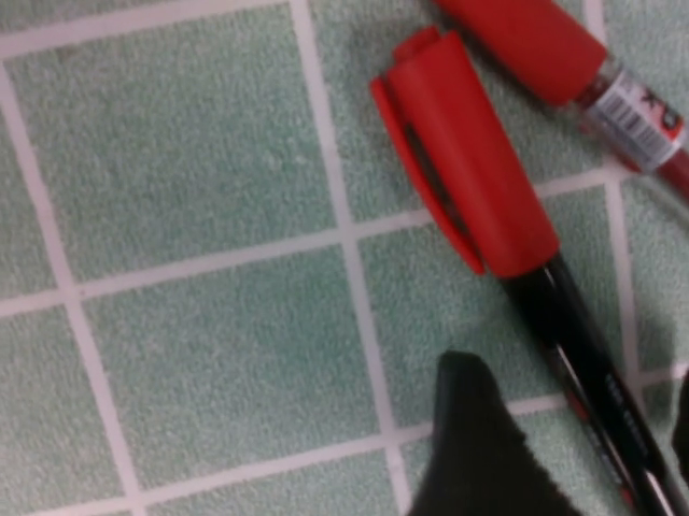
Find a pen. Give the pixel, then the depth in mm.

(538,270), 100 mm

